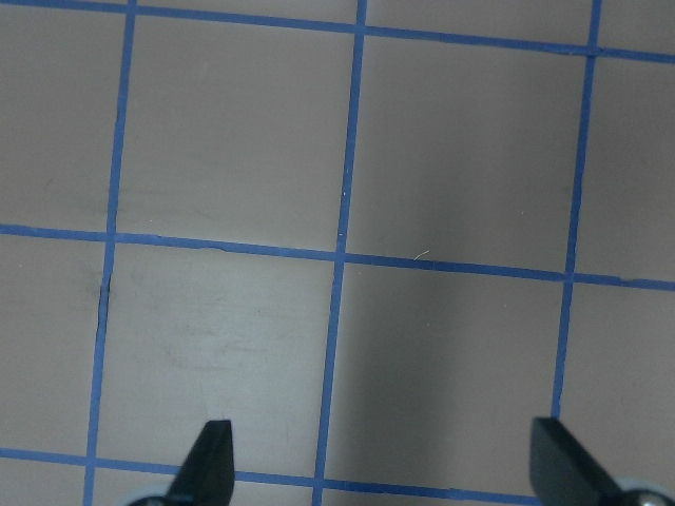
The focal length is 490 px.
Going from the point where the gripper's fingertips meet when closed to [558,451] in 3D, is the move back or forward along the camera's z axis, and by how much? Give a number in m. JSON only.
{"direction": "back", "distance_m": 0.034}

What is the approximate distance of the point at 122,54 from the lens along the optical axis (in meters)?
0.511

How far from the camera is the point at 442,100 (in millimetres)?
511

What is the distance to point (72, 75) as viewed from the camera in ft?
1.676

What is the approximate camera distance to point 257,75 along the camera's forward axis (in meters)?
0.511

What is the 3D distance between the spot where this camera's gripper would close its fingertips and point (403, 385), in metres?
0.365

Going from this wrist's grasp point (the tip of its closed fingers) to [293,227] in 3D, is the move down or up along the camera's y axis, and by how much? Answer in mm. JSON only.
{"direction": "up", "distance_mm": 85}

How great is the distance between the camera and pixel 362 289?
0.512 m

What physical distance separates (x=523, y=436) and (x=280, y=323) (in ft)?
0.928

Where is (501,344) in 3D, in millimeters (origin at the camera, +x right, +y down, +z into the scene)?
(167, 97, 512)

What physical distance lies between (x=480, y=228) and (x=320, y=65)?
9.41 inches

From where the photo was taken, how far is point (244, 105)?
1.677ft

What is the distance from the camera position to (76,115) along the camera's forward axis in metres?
0.511

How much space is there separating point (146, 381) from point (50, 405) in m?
0.105

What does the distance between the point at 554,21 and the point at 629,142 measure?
15.0 cm

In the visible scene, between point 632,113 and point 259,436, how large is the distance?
0.518 metres

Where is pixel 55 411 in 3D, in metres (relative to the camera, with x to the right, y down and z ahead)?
(-0.302, 0.168, 0.512)

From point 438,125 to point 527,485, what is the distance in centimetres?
39.0

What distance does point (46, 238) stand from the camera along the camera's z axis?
512 mm

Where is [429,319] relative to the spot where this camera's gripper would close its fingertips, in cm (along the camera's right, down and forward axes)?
(8.0, 1.3, 35.1)

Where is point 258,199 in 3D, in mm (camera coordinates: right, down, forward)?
(-87, -55, 512)

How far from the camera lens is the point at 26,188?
511 millimetres
